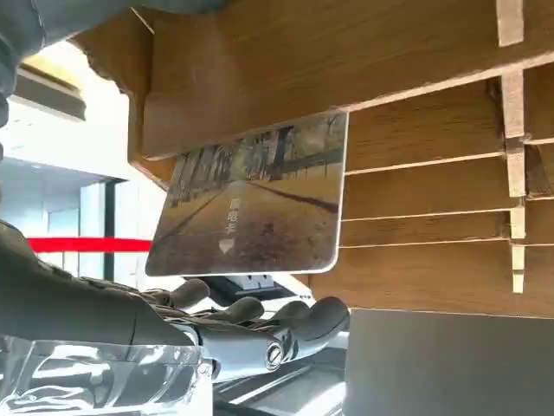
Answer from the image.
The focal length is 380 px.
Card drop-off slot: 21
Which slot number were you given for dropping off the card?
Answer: Slot 21.
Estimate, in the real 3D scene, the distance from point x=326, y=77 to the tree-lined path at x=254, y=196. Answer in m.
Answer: 0.034m or so.
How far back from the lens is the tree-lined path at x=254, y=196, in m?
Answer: The tree-lined path at x=254, y=196 sits about 0.093m away.
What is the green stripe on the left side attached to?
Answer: The stripe there is red, not green.
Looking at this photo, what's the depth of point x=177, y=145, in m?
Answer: Roughly 0.118m from the viewpoint.
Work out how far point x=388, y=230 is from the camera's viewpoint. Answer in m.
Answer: That's 0.163m.
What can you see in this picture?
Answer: A dark robotic hand is below a card printed with a tree-lined scene, next to slatted brown wooden panels, with a bright room behind.
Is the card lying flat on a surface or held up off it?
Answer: The card is held up in the air, tucked against the edge of a wooden piece.
